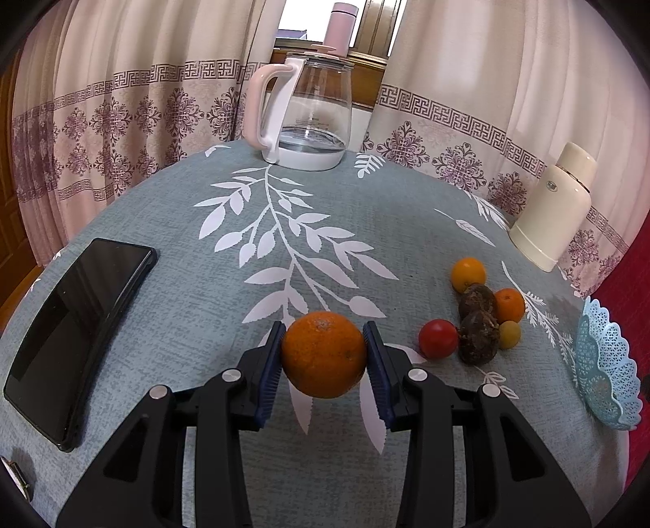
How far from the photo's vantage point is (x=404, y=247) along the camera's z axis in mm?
255

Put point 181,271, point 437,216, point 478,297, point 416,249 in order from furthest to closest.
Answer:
point 437,216 > point 416,249 > point 478,297 > point 181,271

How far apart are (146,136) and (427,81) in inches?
29.57

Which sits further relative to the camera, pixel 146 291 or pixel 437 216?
pixel 437 216

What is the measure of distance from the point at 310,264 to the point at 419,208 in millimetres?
224

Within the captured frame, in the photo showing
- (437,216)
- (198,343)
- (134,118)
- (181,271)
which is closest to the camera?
(198,343)

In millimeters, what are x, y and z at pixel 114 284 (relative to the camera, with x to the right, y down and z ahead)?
(-146, 13, 130)

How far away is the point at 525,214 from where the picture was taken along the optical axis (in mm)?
355

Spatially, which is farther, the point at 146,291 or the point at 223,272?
the point at 223,272

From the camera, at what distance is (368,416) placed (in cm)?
12.1

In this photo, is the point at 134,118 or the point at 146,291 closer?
the point at 146,291

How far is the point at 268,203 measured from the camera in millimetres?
261

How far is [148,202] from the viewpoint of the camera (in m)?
0.212

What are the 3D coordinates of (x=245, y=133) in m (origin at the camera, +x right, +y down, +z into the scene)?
(-0.107, -0.185, 0.301)

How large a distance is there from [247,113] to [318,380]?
327 millimetres

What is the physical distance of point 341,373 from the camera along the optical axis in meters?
0.095

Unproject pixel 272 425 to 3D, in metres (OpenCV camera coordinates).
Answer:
(-0.026, 0.081, 0.107)

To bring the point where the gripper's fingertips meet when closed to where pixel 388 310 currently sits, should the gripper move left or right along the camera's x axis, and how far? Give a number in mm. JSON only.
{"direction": "right", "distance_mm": 51}

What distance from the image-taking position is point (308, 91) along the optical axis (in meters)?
0.307

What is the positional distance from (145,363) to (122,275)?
7.2 centimetres

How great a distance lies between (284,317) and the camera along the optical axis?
162mm

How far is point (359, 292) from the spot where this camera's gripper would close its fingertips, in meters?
0.072

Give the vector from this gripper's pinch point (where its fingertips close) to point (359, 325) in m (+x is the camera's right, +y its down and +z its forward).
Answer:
(0.026, 0.007, 0.039)

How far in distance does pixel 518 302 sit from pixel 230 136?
24.88 inches

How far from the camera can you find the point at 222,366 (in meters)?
0.125

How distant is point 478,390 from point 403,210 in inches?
11.44

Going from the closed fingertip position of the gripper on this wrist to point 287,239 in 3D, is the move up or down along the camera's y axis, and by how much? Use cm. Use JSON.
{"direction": "up", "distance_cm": 5.9}
